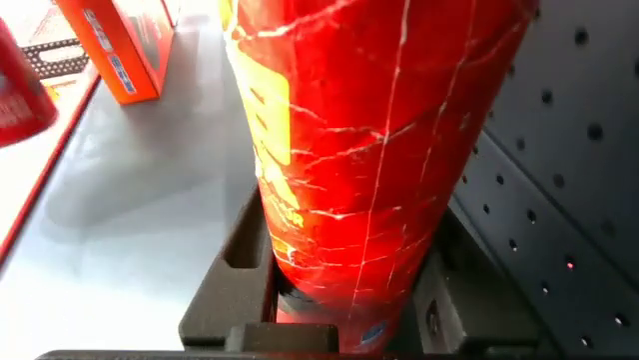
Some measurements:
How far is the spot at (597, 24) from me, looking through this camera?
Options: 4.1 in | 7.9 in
4.1 in

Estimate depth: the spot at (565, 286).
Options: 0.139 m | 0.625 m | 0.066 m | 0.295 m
0.139 m

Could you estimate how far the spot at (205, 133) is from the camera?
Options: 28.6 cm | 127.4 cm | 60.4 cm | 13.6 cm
28.6 cm

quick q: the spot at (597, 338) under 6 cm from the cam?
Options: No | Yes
No

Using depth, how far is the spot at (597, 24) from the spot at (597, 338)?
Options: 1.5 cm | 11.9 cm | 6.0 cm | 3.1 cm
11.9 cm

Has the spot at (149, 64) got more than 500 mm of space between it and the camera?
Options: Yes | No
No

